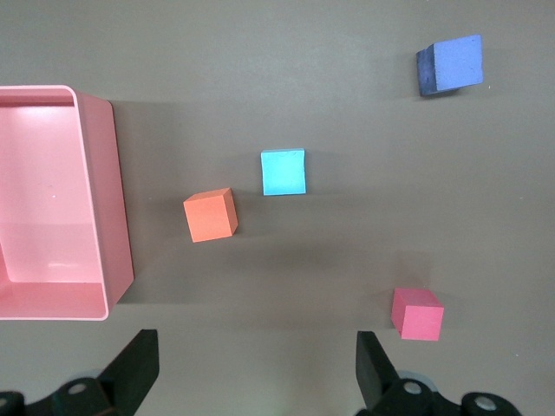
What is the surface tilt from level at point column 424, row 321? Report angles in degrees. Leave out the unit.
1
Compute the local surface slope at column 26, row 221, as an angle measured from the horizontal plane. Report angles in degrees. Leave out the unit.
1
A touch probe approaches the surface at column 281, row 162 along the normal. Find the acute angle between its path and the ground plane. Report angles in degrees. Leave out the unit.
88
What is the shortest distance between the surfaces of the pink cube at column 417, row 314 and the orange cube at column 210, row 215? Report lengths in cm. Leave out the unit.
27.6
